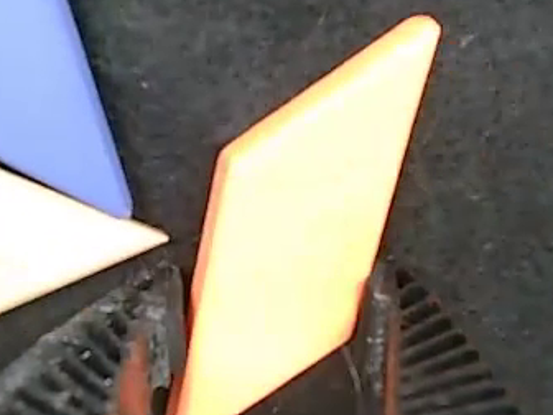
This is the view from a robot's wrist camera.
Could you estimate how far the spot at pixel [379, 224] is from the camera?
121 mm

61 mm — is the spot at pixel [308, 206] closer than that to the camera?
No

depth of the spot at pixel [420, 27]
114 mm

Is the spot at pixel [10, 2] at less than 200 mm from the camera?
Yes

